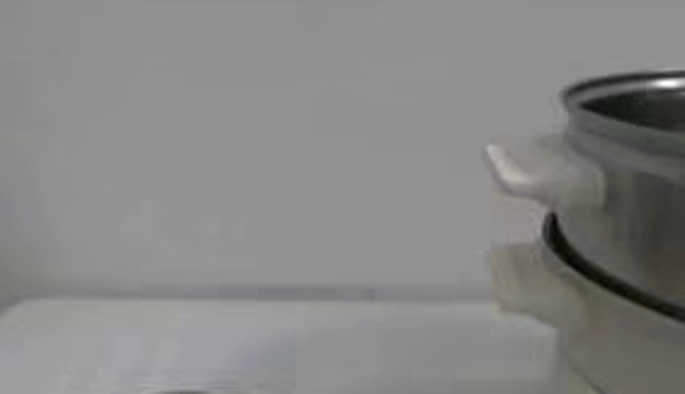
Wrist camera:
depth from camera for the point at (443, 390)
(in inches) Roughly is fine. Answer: approx. 22 in
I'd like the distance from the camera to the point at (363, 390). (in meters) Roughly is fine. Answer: approx. 0.57 m
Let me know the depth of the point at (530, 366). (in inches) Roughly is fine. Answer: approx. 24 in
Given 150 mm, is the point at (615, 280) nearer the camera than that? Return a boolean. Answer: false
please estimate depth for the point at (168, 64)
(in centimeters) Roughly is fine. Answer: approx. 69 cm
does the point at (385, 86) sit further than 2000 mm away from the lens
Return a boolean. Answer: false
